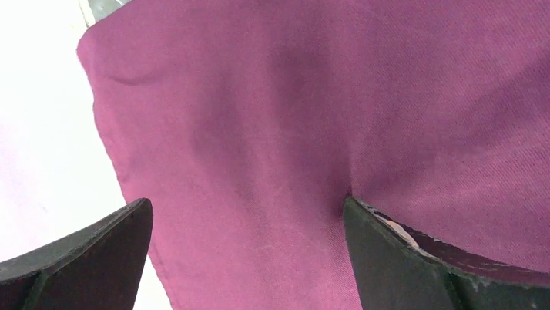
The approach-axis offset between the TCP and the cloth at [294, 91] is 3 centimetres.
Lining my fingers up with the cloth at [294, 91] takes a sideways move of 2 centimetres to the right.
